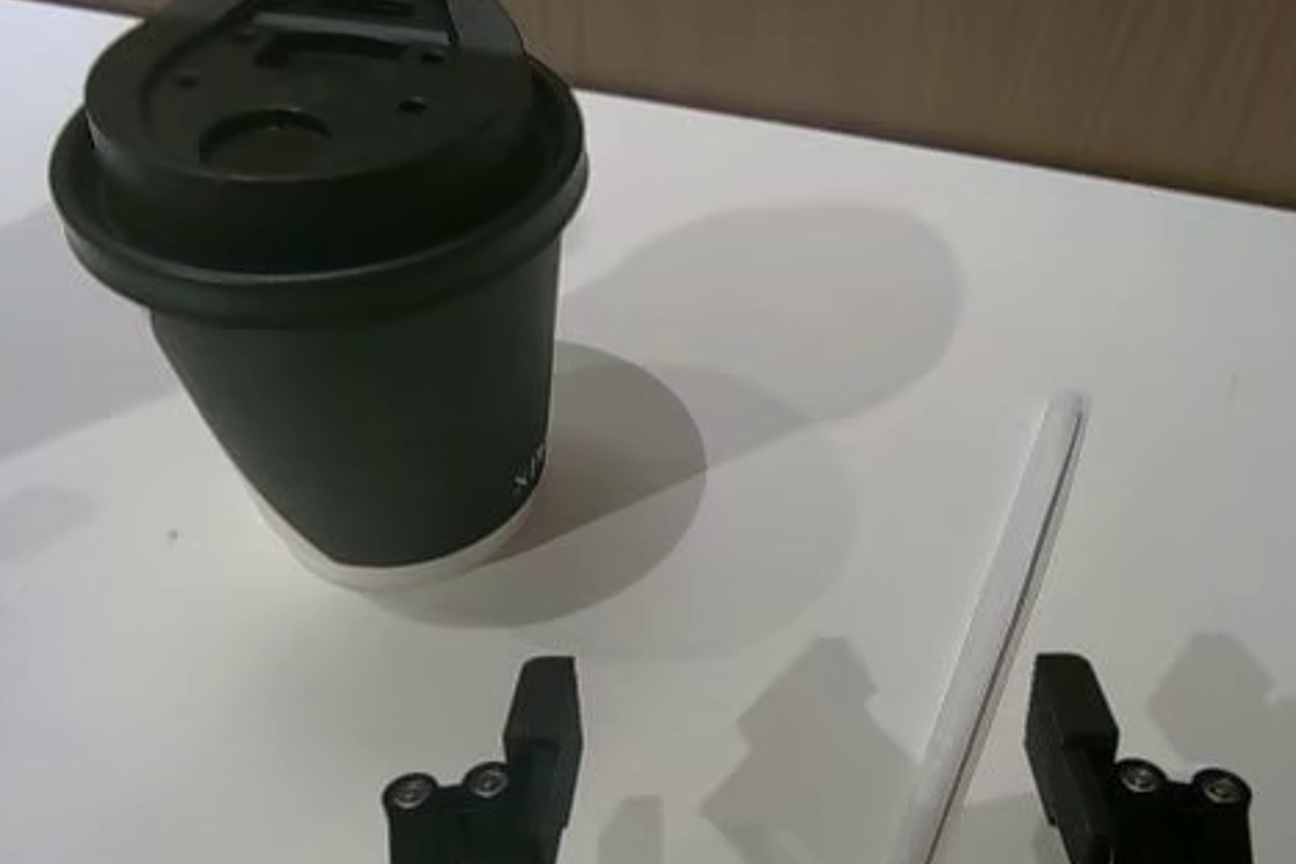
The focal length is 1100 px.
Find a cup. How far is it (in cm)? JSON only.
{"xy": [342, 267], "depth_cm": 16.6}
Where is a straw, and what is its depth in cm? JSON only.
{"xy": [1009, 591], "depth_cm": 25.1}
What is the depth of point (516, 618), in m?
0.24
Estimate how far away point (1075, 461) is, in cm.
28.2
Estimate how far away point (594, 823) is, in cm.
20.4
